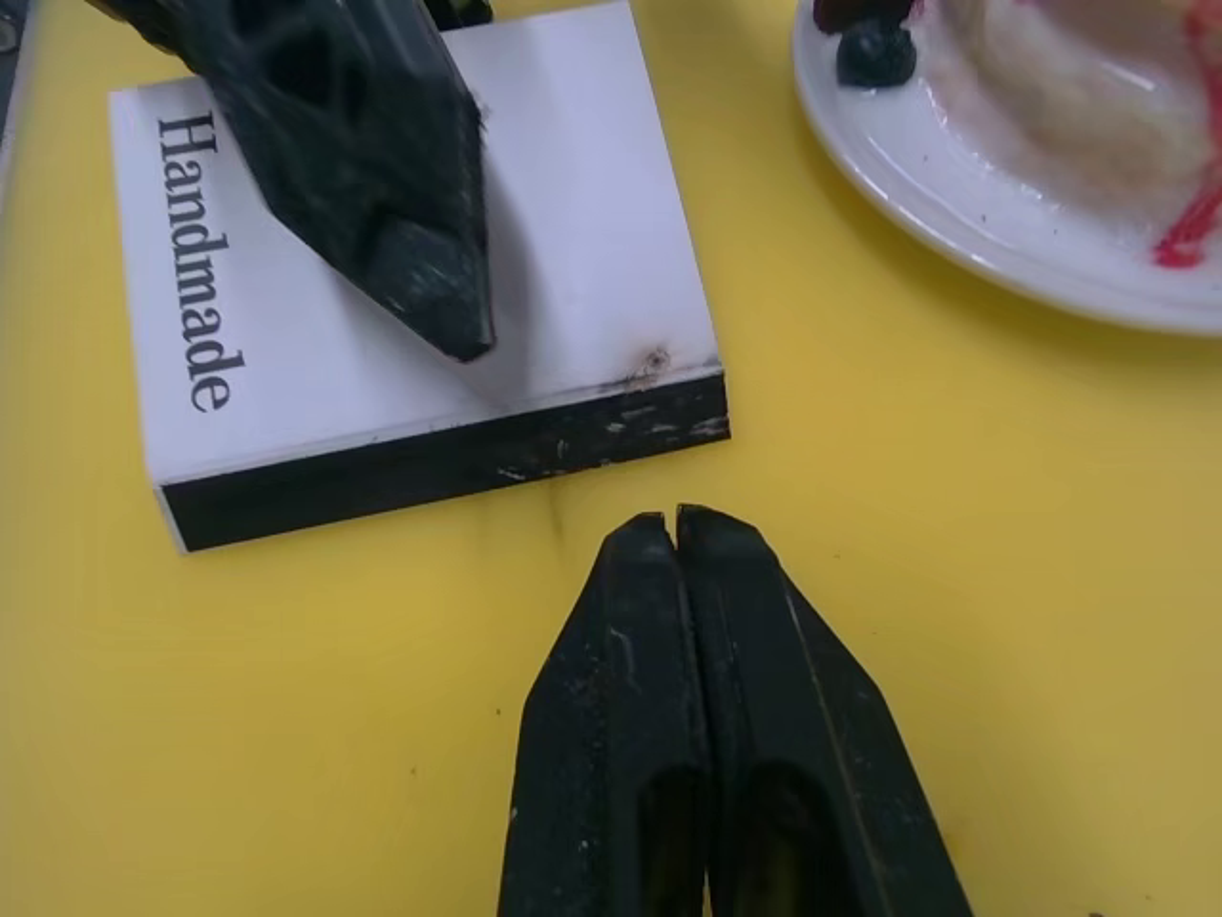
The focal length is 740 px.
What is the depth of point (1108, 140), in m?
0.11
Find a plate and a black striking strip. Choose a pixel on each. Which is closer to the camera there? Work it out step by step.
Plate: pixel (888, 138), depth ~ 13.3 cm
Black striking strip: pixel (583, 725), depth ~ 6.3 cm
Comparison: 6.3 < 13.3
Answer: black striking strip
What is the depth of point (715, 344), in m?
0.12
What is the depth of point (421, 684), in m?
0.11
